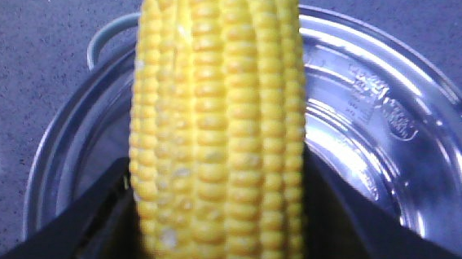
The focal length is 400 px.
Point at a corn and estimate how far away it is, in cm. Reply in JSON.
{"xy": [219, 107], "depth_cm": 9.0}
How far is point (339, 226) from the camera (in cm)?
7.7
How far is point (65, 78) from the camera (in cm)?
42.7
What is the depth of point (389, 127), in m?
0.24
